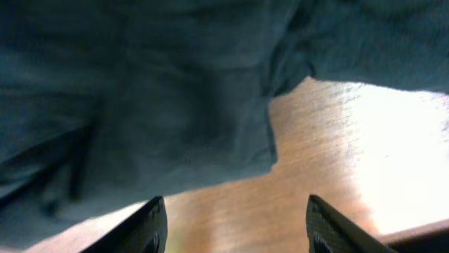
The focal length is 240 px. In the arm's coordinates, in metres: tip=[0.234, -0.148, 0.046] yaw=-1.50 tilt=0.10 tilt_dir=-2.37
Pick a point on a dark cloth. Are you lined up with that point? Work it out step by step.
Dark cloth: at (86, 41)
Going straight down, the gripper lands at: (230, 130)
Error right in the picture ≈ -0.065 m
Error up in the picture ≈ 0.053 m
Picture right, in the arm's axes = (cos(yaw), sin(yaw)) = (cos(-1.50), sin(-1.50)) = (0.071, -0.997)
Picture up, in the arm's axes = (-sin(yaw), cos(yaw)) = (0.997, 0.071)
Move = error right × picture right + error up × picture up = -0.065 × (0.071, -0.997) + 0.053 × (0.997, 0.071) = (0.048, 0.069) m
New position = tip + move = (0.234, -0.148) + (0.048, 0.069) = (0.282, -0.079) m
Distance to move = √(0.048² + 0.069²) = 0.084 m
Lined up (within 0.02 m)? 0.084 ≥ 0.02, so no
